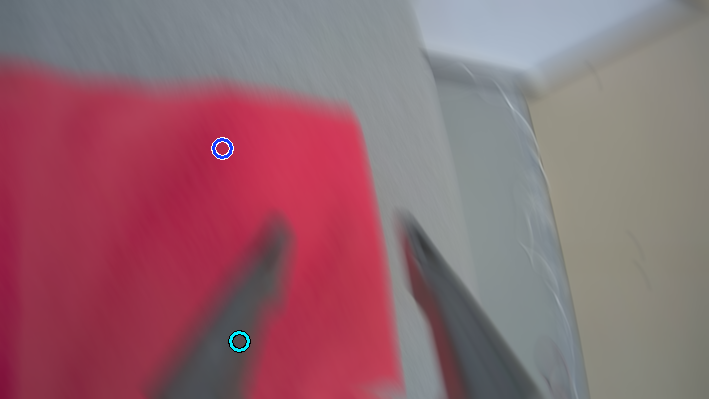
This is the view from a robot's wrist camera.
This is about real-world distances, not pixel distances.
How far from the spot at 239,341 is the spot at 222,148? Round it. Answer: 4 in
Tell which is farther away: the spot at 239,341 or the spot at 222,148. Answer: The spot at 222,148
